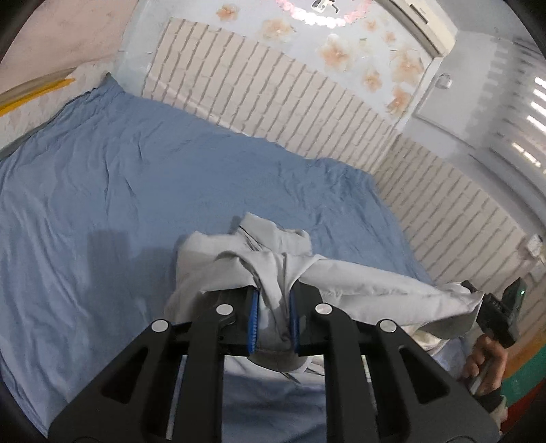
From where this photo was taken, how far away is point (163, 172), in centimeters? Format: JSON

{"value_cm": 64.1}

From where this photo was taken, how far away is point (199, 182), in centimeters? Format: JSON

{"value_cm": 71.6}

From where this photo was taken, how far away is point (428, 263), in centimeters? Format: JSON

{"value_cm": 105.7}

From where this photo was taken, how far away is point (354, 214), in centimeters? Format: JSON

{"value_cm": 127.4}

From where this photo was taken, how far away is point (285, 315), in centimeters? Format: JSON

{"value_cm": 8.7}

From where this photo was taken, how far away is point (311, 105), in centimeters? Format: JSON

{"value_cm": 122.6}

